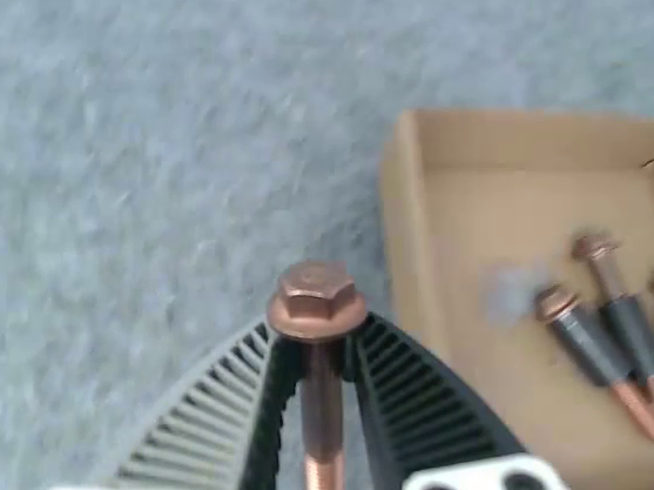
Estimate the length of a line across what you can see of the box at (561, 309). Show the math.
Actual span ≈ 14.5 cm
Endpoints: (561, 114), (561, 472)
Span in pixels = 472 - 114 = 358 px
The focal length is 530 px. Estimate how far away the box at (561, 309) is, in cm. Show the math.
Distance = focal length * actual span / span in pixels = 530 * 14.5 / 358 = 21.5 cm
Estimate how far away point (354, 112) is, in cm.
25.9
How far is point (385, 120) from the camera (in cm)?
26.2
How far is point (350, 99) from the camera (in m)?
0.260
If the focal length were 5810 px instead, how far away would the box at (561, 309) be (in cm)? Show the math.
Distance = focal length * actual span / span in pixels = 5810 * 14.5 / 358 = 235.3 cm
